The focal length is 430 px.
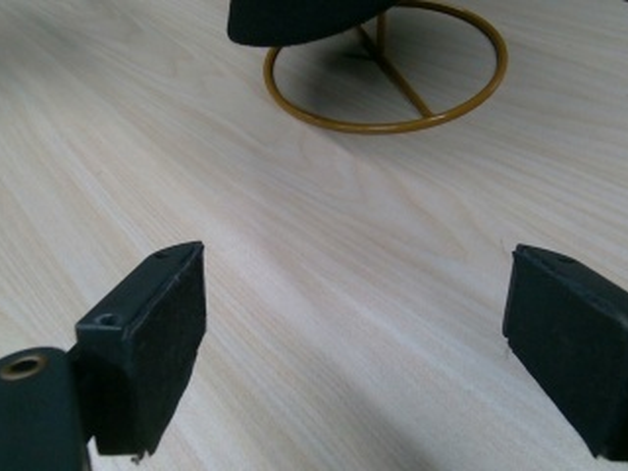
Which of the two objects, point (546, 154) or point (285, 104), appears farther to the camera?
point (285, 104)

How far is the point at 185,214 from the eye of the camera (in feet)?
0.728

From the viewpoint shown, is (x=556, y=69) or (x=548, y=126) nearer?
(x=548, y=126)

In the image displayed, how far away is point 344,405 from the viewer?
0.154 meters

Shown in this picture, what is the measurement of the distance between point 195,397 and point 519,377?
0.394 feet

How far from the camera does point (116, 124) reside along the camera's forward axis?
0.279 meters

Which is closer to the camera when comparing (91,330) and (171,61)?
(91,330)

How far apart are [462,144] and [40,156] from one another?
0.839 ft

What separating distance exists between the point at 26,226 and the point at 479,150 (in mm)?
248

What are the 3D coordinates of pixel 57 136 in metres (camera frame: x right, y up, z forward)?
(-0.168, 0.065, 0.278)

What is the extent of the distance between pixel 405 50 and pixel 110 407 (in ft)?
0.947

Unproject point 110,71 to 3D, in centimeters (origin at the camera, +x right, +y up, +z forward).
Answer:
(-15.4, 12.5, 32.2)

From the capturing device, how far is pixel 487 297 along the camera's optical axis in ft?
0.570

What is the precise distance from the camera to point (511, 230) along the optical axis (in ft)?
0.632

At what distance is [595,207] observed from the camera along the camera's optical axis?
0.195 meters

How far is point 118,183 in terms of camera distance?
0.797 feet

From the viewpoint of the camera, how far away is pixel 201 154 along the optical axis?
0.250 metres

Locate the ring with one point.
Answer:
(383, 122)
